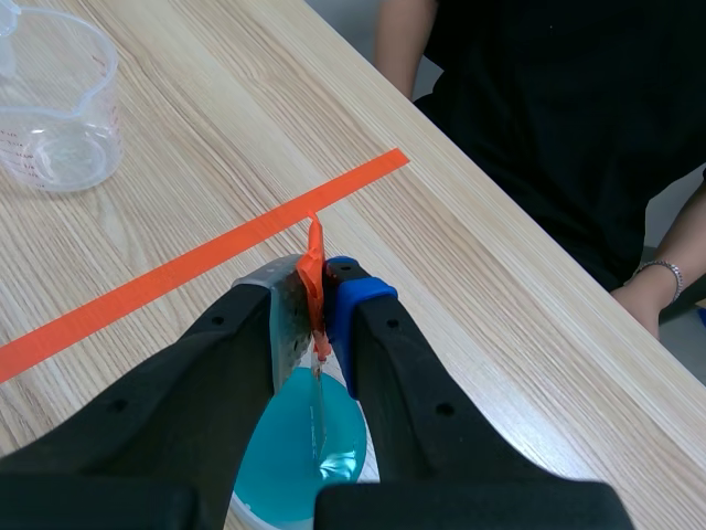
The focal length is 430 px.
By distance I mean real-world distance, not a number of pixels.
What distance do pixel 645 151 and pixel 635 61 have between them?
108mm

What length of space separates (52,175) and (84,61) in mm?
82

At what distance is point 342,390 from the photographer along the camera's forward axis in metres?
0.26

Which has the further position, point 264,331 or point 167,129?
point 167,129

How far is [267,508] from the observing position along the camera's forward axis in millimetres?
220

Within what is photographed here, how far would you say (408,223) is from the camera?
376 millimetres

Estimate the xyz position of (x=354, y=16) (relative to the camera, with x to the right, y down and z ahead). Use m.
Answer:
(-0.010, -0.465, 0.808)

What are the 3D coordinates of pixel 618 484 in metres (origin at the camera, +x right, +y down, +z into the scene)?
(0.187, 0.161, 0.309)

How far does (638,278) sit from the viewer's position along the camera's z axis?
589 mm

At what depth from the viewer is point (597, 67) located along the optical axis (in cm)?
49.8

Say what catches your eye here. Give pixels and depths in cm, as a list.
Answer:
- orange tag (314, 271): 11.9 cm

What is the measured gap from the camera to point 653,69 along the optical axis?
18.77 inches

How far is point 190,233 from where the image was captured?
315 millimetres

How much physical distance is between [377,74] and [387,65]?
18.4 centimetres

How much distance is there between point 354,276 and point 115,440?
67mm

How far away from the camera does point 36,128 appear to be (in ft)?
0.78

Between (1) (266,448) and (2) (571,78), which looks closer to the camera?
(1) (266,448)

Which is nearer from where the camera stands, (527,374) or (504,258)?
(527,374)
